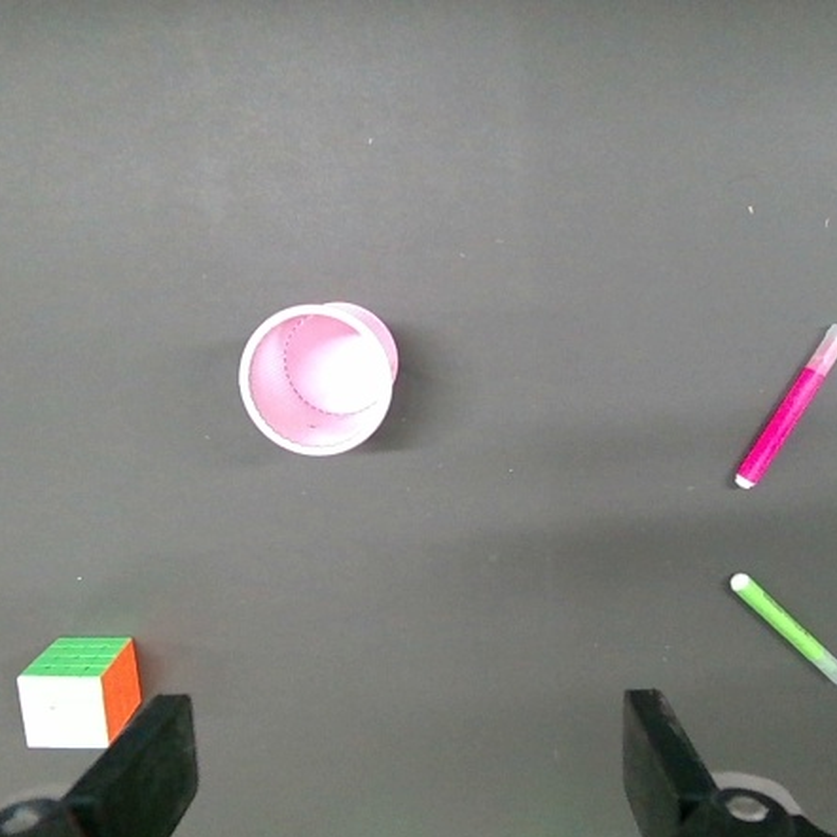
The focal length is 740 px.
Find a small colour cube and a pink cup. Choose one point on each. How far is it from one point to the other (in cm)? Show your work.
Small colour cube: at (78, 692), depth ≈ 53.4 cm
Pink cup: at (320, 379), depth ≈ 52.9 cm
Gap across the image ≈ 29.0 cm
Depth gap = 53.4 - 52.9 = 0.5 cm
Total distance = √(gap across the image² + depth gap²) = √(29.0² + 0.5²) = 29.0 cm
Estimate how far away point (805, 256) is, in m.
0.513
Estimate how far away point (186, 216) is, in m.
0.503
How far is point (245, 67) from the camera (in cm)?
47.9
